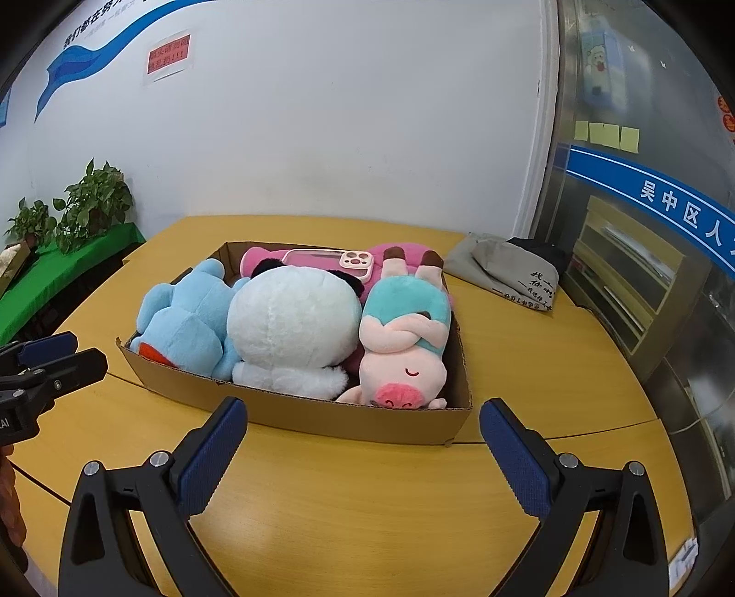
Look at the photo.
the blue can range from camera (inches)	not in the image
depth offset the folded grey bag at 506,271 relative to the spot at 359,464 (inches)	13.6
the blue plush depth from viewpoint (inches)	12.1
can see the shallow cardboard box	yes
